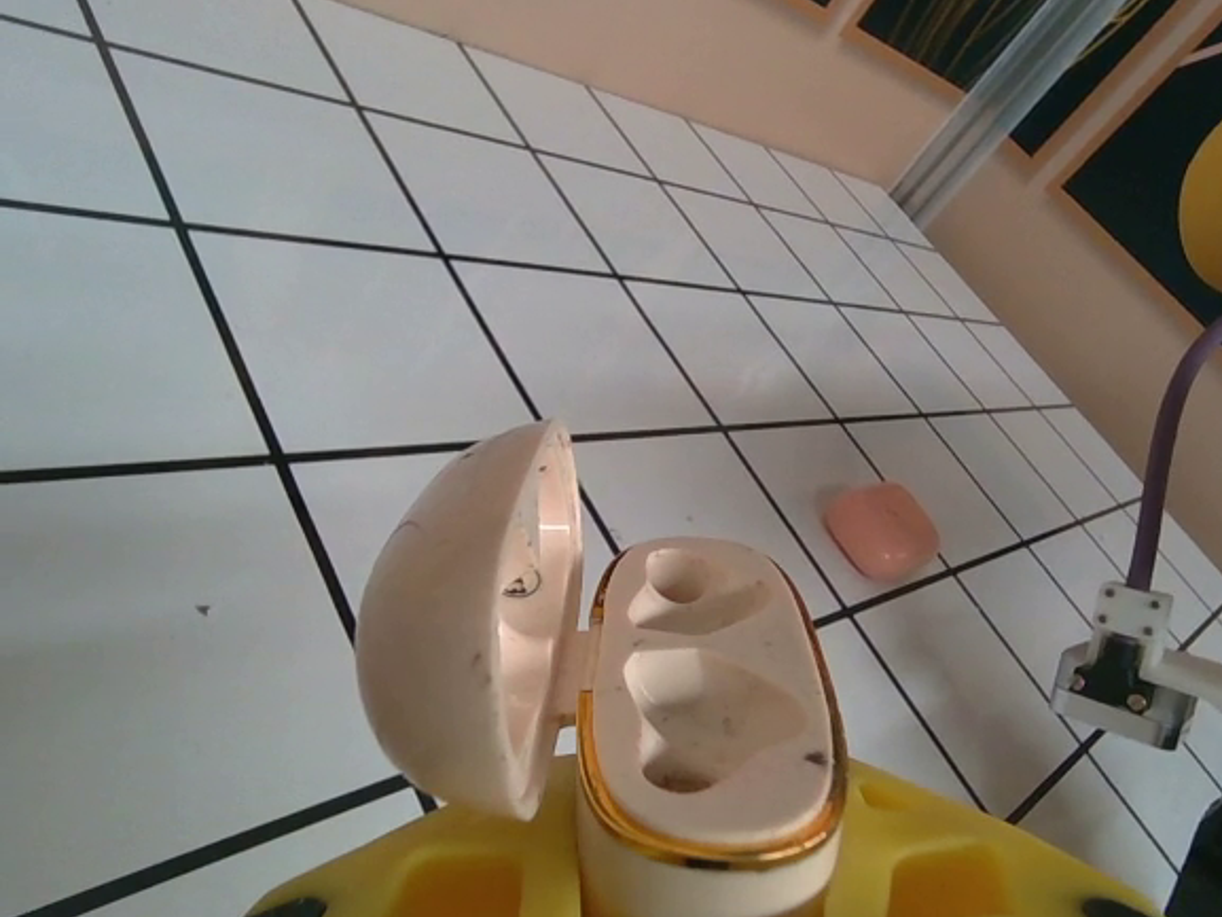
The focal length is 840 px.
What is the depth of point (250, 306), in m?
0.270
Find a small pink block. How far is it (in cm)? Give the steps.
Location: (877, 526)
Endpoints: (852, 489), (913, 571)
Apparent span = sqrt((913 - 852)**2 + (571 - 489)**2) = 102 px
True span ~ 4.5 cm
Depth = focal length * true span / apparent span = 840 * 4.5 / 102 = 37.1 cm
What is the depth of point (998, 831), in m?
0.071
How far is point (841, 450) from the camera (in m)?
0.439
